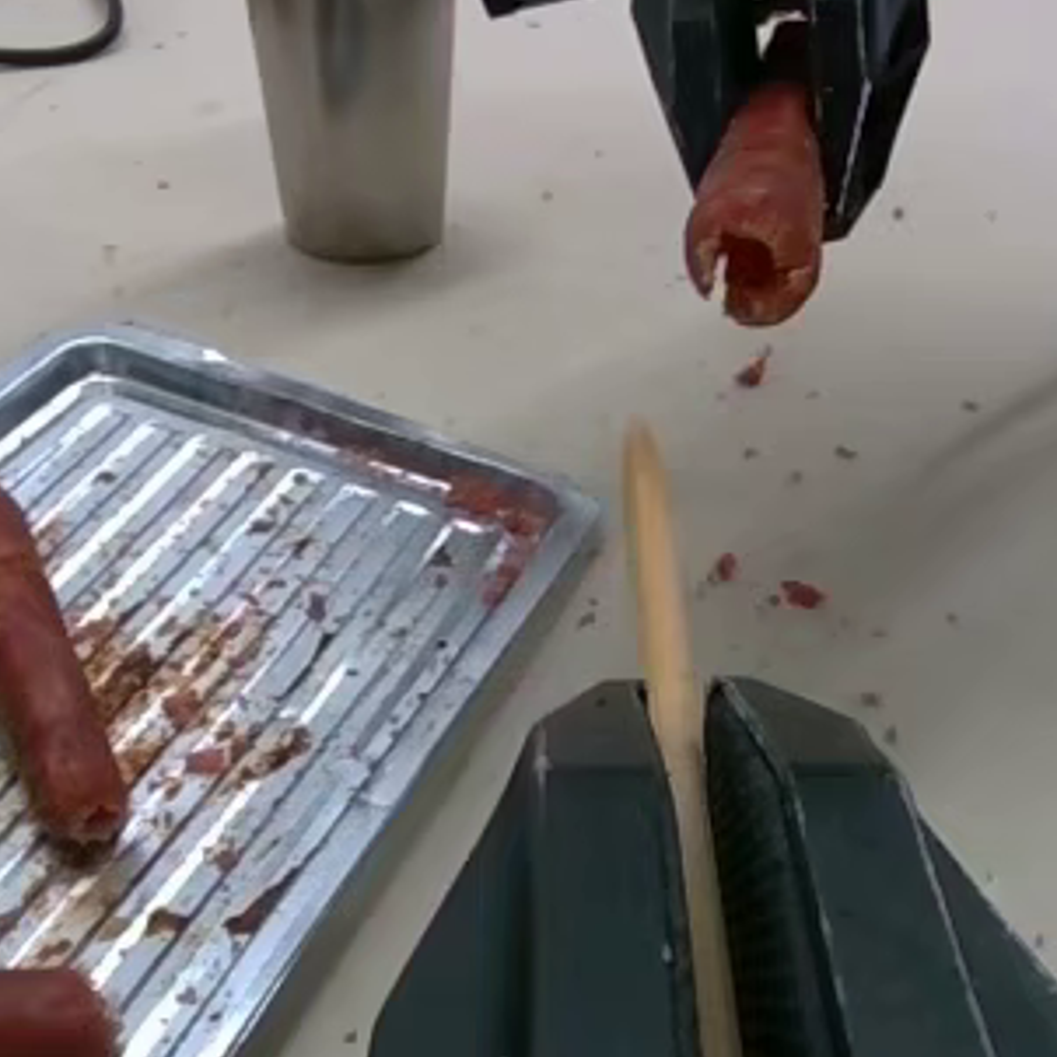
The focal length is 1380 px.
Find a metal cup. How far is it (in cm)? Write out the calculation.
Pixel: (351, 78)
Endpoints: (260, 78), (449, 78)
Apparent size = 449 - 260 = 189 px
Actual size ≈ 5.3 cm
Depth = focal length × actual size / apparent size = 1380 × 5.3 / 189 = 38.7 cm
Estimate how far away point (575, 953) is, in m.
0.066
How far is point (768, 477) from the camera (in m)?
0.323
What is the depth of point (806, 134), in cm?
18.0
